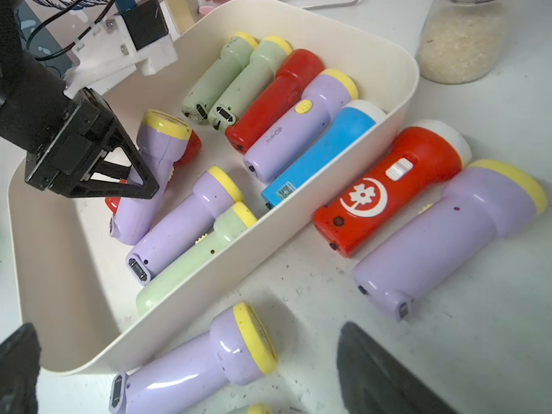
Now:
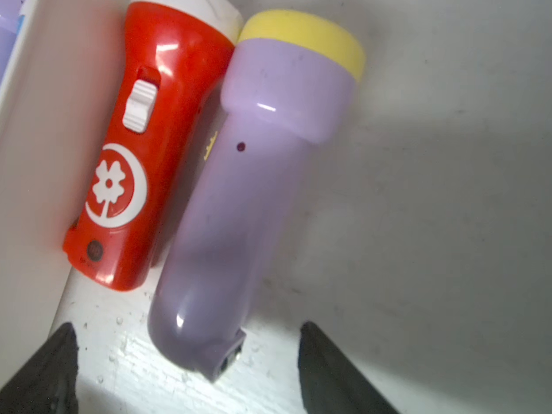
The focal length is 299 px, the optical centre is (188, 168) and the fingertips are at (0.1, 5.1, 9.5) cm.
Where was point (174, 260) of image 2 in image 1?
[391, 245]
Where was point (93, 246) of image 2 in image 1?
[338, 219]
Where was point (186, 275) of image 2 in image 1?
[399, 254]
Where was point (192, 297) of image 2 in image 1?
[397, 264]
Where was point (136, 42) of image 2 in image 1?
[411, 142]
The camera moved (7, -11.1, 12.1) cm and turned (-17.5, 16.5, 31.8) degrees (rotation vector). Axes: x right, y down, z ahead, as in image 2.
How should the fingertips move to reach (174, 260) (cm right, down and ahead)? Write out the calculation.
In image 1: (391, 245)
Lens distortion: small
Without the rotation = (391, 245) rotated by (17.5, -16.5, -31.8) degrees = (274, 70)
Disparity in y = 70 - 260 = -190 px
Pixels from centre = 70 - 168 = -98 px
Depth = (focal length * move down - pixels from centre * move ahead) / disparity = (299 * (-11.1) - (-98) * 12.1) / (-190) = (-3318.9 - (-1185.8)) / (-190) = -2133.1 / (-190) = 11.2 cm
Right of the camera: about -0.5 cm
Down from the camera: about 3.2 cm
From the fingertips = (right, down, depth) - fingertips = (-0.5, 3.2, 11.2) - (0.1, 5.1, 9.5) = (-0.6, -1.9, 1.7) cm
Would the fingertips close on that exact spot? no
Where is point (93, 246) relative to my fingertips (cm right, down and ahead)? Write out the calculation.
In image 1: (338, 219)
Lens distortion: small
Without the rotation = (338, 219) rotated by (17.5, -16.5, -31.8) degrees = (227, 72)
Disparity in y = 72 - 246 = -174 px
Pixels from centre = 72 - 168 = -96 px
Depth = (focal length * move down - pixels from centre * move ahead) / disparity = (299 * (-11.1) - (-96) * 12.1) / (-174) = (-3318.9 - (-1161.6)) / (-174) = -2157.3 / (-174) = 12.4 cm
Right of the camera: about -3.9 cm
Down from the camera: about 3.0 cm
From the fingertips = (right, down, depth) - fingertips = (-3.9, 3.0, 12.4) - (0.1, 5.1, 9.5) = (-4.0, -2.1, 2.9) cm
Would the fingertips close on that exact spot? no
